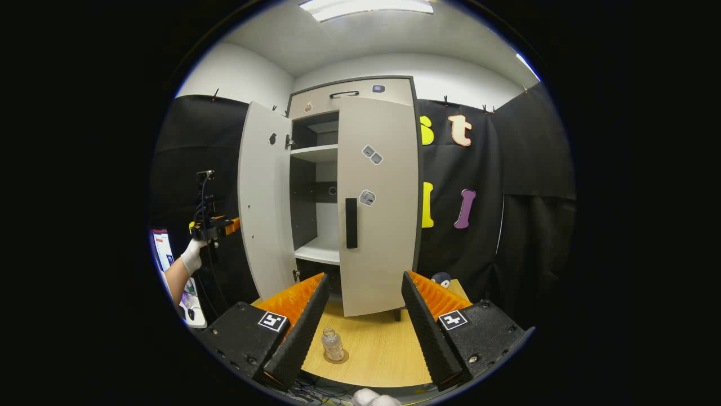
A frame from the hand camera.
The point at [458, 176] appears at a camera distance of 0.930 m.
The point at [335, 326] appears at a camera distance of 0.580 m.
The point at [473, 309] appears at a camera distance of 0.065 m.
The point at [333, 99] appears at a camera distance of 0.497 m.
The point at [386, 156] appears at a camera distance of 0.472 m.
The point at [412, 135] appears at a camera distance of 0.454 m.
